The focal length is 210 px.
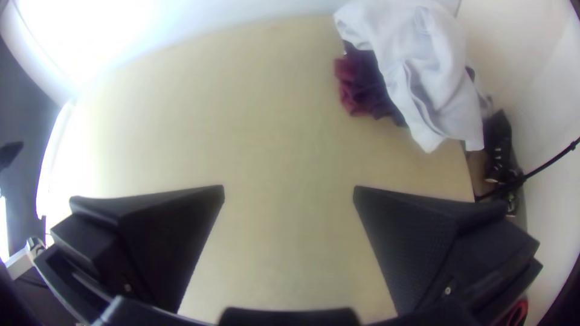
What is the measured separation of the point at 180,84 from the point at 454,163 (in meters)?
0.53

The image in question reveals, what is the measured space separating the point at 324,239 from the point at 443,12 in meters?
0.32

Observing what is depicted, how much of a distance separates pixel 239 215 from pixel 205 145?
0.13 metres

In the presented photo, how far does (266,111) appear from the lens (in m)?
0.32

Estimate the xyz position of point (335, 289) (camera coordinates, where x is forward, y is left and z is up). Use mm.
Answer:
(196, -53, -181)

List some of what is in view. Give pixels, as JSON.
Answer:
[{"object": "grey cloth", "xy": [426, 72]}]

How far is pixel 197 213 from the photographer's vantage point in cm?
7.8

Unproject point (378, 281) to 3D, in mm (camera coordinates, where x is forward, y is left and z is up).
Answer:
(191, -107, -174)

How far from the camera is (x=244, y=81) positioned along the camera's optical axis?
0.36 meters

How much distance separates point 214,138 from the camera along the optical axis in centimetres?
31.4

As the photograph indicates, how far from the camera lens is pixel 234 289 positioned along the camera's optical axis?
20.8 centimetres

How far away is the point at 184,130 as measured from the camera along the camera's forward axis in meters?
0.33

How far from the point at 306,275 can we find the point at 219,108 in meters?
0.29

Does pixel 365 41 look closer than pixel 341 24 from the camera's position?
Yes

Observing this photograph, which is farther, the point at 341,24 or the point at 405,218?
the point at 341,24

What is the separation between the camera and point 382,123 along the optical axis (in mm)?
286

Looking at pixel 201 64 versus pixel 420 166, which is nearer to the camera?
pixel 420 166

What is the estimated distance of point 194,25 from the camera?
1.761ft
